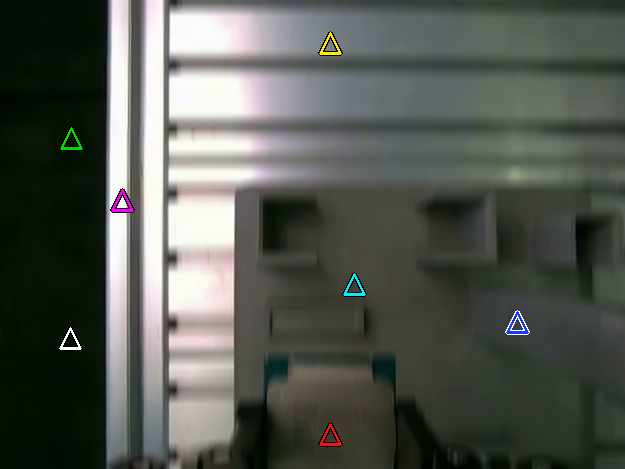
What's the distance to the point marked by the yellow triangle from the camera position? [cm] Estimated at 28.4 centimetres.
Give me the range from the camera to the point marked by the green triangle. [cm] It's 109.6 centimetres away.
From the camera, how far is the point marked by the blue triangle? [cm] 22.0 centimetres from the camera.
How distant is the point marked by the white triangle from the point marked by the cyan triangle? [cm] I'd say 103.5 centimetres.
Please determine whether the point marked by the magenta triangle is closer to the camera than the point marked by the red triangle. No
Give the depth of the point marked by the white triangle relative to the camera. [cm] It's roughly 107.5 centimetres from the lens.
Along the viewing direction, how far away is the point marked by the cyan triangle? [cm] Roughly 27.2 centimetres from the viewpoint.
